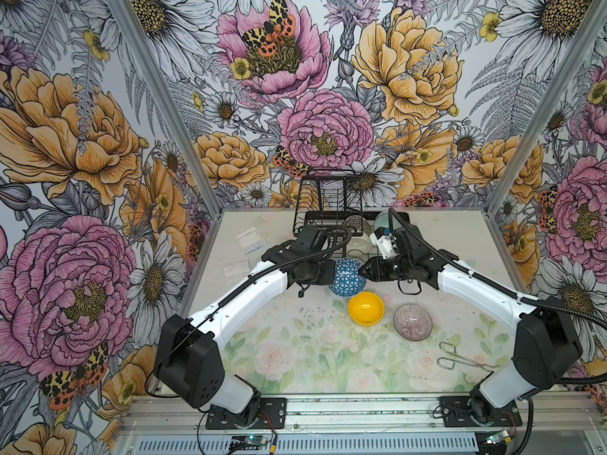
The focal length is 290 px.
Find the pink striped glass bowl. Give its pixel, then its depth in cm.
(412, 322), 90.7 cm
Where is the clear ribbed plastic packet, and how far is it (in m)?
(238, 266), 1.060 m
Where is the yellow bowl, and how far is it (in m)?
(366, 308), 0.921 m
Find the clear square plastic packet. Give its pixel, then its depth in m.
(252, 242), 1.120 m
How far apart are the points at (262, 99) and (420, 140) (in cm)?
55.2
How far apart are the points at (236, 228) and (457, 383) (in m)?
0.95
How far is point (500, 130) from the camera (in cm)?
100.6
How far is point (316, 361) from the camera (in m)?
0.84
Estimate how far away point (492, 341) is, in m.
0.88
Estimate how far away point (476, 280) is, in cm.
55.0
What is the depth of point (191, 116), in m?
0.96
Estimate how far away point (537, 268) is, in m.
1.00
